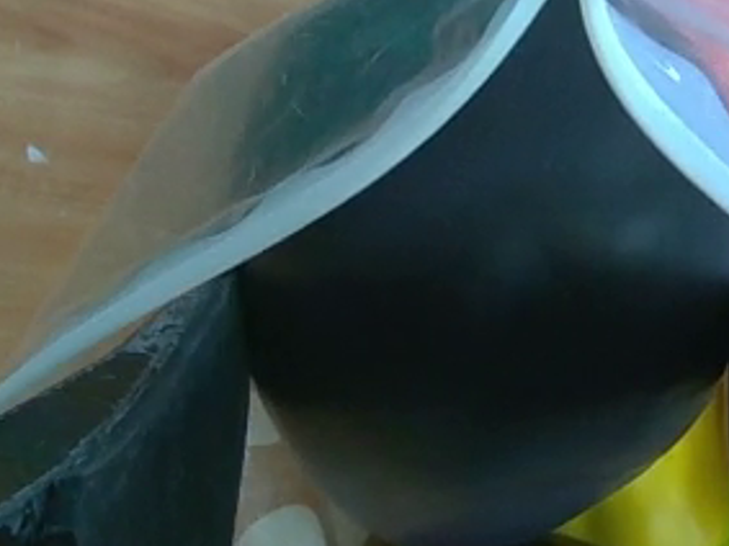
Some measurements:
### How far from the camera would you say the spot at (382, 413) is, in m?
Roughly 0.134 metres.

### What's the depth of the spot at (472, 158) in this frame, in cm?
Close to 11.9 centimetres.

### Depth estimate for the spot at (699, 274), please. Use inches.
It's about 5.0 inches away.

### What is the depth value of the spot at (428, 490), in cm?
The camera is 14.2 centimetres from the spot at (428, 490).

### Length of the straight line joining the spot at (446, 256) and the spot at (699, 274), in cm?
It comes to 3.0 centimetres.

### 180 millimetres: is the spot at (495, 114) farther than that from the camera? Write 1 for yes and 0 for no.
0

